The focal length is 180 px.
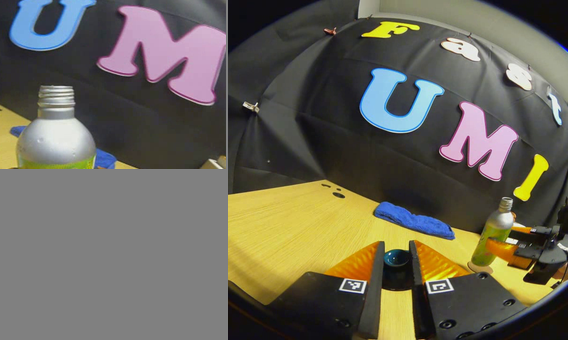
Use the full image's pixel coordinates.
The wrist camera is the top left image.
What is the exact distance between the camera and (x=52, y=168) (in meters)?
0.090

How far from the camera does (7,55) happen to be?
1.706 ft

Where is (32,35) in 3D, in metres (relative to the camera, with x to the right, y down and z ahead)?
(-0.259, -0.203, 0.523)

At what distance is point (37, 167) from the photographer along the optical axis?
89 millimetres

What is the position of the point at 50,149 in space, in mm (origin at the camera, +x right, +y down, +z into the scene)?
(-37, 45, 93)

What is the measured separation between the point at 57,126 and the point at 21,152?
0.032 metres

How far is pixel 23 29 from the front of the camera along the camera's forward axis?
0.510 m

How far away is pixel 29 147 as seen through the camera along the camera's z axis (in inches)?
3.65

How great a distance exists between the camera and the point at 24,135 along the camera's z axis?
10.0 cm

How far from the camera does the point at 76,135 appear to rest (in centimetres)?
10.9

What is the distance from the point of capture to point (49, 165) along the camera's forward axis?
9.0 cm

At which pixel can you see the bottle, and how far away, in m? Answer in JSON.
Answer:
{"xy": [55, 163], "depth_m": 0.091}
